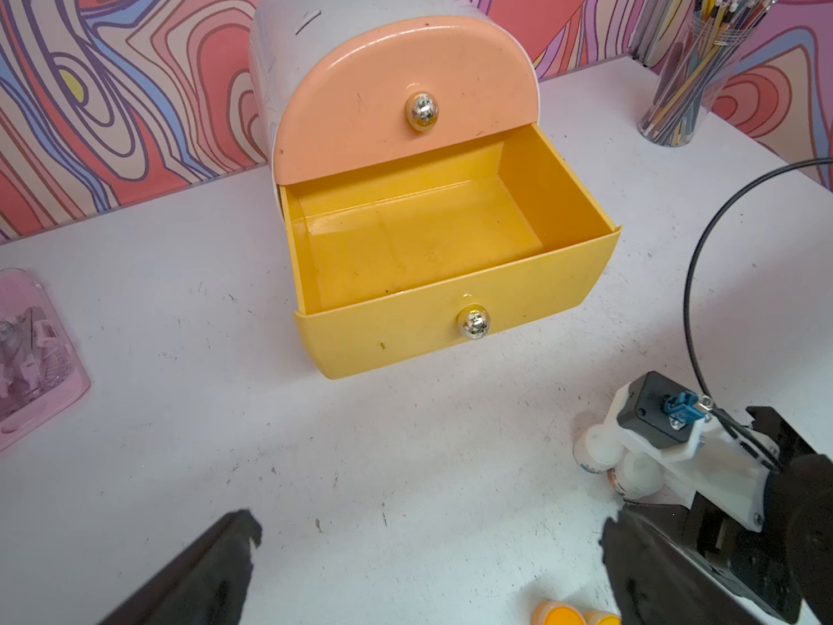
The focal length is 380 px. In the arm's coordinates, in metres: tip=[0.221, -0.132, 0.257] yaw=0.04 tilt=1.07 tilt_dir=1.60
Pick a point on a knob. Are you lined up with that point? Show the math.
Knob: at (475, 324)
Spot straight below the gripper: (425, 576)
Gap right in the picture ~ 0.034 m
Gap up in the picture ~ 0.132 m
Picture right, in the arm's axes = (cos(yaw), sin(yaw)) = (cos(0.04), sin(0.04)) = (0.999, 0.040)
Picture up, in the arm's axes = (-sin(yaw), cos(yaw)) = (-0.040, 0.999)
Move = gap right * picture right + gap up * picture up = 0.034 * (0.999, 0.040) + 0.132 * (-0.040, 0.999) = (0.029, 0.133) m
Goal = tip + move = (0.221, -0.132) + (0.029, 0.133) = (0.250, 0.001) m
Distance to move = sqrt(0.029**2 + 0.133**2) = 0.136 m
Lined up (within 0.02 m)? 0.136 >= 0.02, so no
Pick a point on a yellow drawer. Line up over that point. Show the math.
Yellow drawer: at (433, 233)
Spot straight below the gripper: (425, 576)
Gap right in the picture ~ 0.008 m
Gap up in the picture ~ 0.257 m
Picture right, in the arm's axes = (cos(yaw), sin(yaw)) = (cos(0.04), sin(0.04)) = (0.999, 0.040)
Picture up, in the arm's axes = (-sin(yaw), cos(yaw)) = (-0.040, 0.999)
Move = gap right * picture right + gap up * picture up = 0.008 * (0.999, 0.040) + 0.257 * (-0.040, 0.999) = (-0.002, 0.257) m
Goal = tip + move = (0.221, -0.132) + (-0.002, 0.257) = (0.219, 0.125) m
Distance to move = sqrt((-0.002)**2 + 0.257**2) = 0.257 m
Lined up before moving (within 0.02 m)? 0.257 >= 0.02, so no
